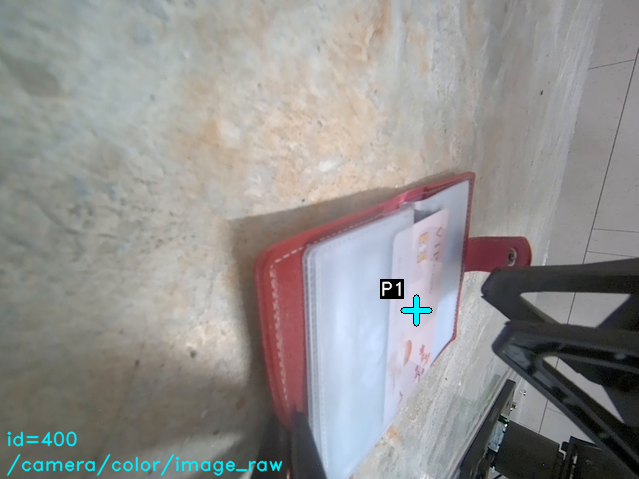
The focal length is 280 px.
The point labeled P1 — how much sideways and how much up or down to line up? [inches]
right 2.5 inches and up 0.3 inches
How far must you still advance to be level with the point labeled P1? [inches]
approx. 1.9 inches
